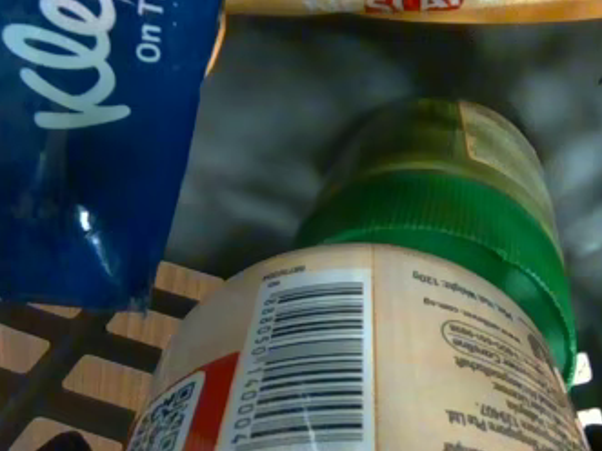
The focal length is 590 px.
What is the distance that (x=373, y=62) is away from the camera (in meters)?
0.177

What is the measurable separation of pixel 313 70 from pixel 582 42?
3.07 inches

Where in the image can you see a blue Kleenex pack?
(77, 100)

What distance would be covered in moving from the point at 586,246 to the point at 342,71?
10.0 centimetres

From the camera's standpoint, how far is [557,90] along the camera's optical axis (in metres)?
0.168

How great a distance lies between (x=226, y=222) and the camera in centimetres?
21.0

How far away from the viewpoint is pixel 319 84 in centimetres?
18.5

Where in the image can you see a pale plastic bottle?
(379, 419)

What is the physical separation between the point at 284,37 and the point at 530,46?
71 mm

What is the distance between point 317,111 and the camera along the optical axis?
189 mm

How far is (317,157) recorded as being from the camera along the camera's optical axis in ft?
0.643

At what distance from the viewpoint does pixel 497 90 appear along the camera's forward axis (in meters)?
0.172

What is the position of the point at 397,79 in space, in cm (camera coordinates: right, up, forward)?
(2.9, 4.4, 17.8)

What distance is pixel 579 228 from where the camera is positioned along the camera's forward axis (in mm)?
189

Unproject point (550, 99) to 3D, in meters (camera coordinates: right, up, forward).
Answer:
(0.074, 0.038, 0.170)

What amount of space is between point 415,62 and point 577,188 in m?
0.066
